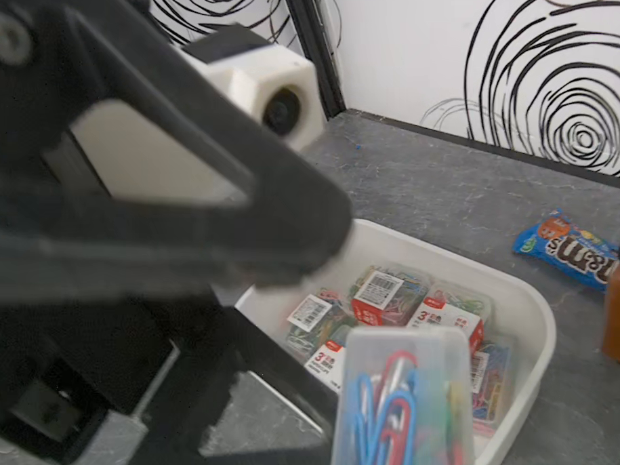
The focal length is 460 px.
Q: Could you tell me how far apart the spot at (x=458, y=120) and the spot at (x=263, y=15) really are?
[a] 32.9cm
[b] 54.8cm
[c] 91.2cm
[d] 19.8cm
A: a
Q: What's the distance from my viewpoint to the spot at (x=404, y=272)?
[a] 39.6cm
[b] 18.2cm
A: a
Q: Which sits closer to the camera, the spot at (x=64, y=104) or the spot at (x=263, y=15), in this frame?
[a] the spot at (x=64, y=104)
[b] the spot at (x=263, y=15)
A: a
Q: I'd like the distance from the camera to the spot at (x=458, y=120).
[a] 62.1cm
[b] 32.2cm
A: a
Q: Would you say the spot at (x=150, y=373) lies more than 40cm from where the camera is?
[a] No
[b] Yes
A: a
